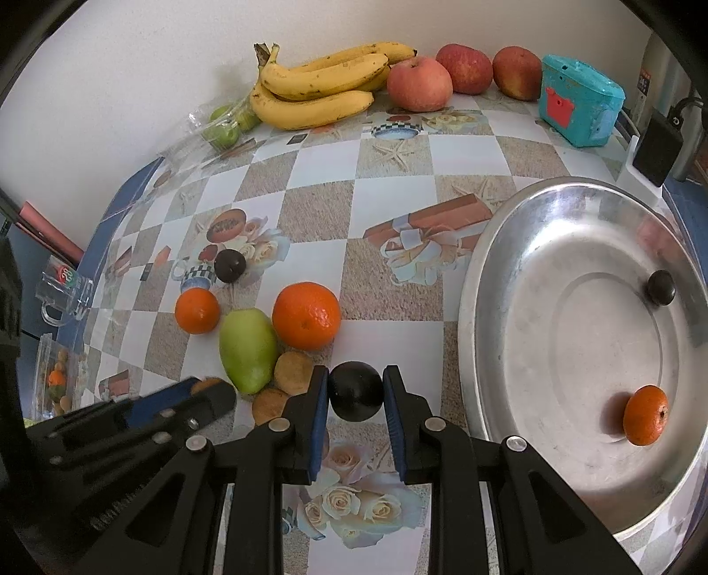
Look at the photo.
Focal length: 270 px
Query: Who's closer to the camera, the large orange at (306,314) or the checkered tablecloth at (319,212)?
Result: The large orange
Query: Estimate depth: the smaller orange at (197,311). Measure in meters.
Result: 0.175 metres
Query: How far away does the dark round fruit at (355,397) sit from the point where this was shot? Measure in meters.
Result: 0.106 metres
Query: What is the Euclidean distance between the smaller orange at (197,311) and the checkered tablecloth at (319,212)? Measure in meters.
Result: 0.121 metres
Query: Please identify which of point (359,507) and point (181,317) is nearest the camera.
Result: Point (359,507)
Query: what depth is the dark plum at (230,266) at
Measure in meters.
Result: 0.195 metres
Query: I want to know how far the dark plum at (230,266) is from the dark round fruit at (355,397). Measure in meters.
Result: 0.147 metres
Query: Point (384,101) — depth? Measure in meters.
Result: 0.265 metres
